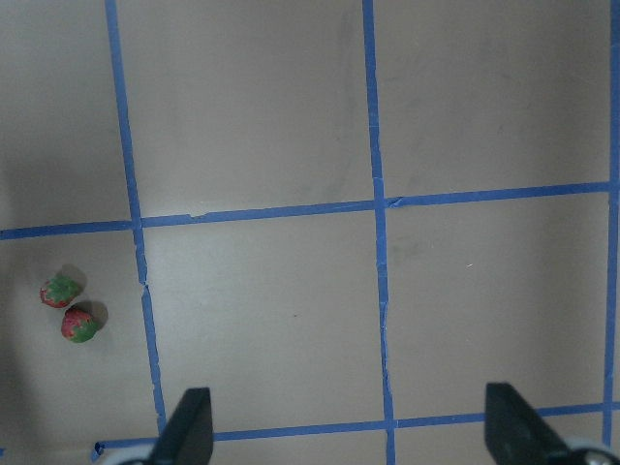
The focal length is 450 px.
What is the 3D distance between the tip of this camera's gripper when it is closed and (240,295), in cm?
31.5

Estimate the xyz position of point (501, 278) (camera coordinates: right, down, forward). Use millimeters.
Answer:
(196, 46, 463)

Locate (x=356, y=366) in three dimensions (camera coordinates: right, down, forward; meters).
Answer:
(0.047, 0.140, 0.476)

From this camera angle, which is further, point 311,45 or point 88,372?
point 88,372

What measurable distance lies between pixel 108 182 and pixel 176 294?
13.1 centimetres

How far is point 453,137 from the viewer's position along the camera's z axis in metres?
0.443

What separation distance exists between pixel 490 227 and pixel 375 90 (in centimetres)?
17.9

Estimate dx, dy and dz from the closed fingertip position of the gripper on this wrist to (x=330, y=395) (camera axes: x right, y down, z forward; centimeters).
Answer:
(0.9, 11.5, 32.0)

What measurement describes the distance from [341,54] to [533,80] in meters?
0.188

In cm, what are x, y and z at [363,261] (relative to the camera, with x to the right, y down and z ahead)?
(5.4, 2.8, 46.0)

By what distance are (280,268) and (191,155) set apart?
0.143 meters

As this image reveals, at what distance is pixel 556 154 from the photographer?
44.6 centimetres

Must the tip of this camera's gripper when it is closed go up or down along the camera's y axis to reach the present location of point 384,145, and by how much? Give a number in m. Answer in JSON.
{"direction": "up", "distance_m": 0.145}

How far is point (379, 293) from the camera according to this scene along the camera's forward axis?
0.465 meters

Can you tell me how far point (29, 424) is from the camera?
0.481 metres

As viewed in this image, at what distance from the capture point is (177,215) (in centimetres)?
45.2

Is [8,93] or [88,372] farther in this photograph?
[88,372]

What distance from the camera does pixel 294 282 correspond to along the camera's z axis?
1.517 feet

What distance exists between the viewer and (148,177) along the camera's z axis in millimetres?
446

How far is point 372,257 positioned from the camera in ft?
1.507

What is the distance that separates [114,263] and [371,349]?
0.916ft

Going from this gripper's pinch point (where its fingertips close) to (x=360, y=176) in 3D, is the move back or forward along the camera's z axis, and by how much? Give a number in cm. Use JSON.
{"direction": "forward", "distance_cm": 28.7}

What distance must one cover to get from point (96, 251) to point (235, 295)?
0.148 meters

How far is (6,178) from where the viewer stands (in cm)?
44.5

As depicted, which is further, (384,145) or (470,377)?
(470,377)
